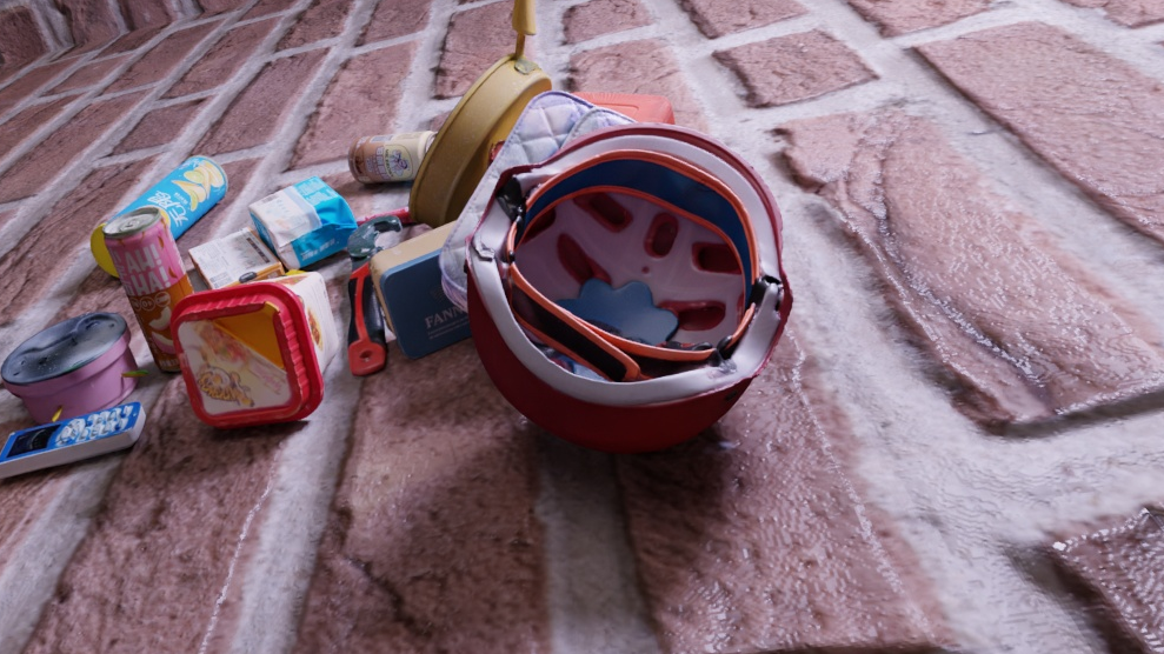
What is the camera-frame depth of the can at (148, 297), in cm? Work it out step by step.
Edges: (119, 215), (178, 372)
Physical span across the view ≈ 15.4 cm
Apparent span = √((178 - 119)² + (372 - 215)²) = 168 px
Focal length ≈ 1080 px
Distance from the camera = focal length × physical span / apparent span = 1080 × 15.4 / 168 = 99.0 cm
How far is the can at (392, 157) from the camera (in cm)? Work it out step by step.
Edges: (349, 150), (432, 143)
Physical span across the view ≈ 10.1 cm
Apparent span = √((432 - 349)² + (150 - 143)²) = 83 px
Distance from the camera = focal length × physical span / apparent span = 1080 × 10.1 / 83 = 131.4 cm
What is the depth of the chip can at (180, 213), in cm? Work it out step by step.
Edges: (96, 262), (223, 169)
Physical span across the view ≈ 19.4 cm
Apparent span = √((223 - 96)² + (262 - 169)²) = 157 px
Distance from the camera = focal length × physical span / apparent span = 1080 × 19.4 / 157 = 133.5 cm
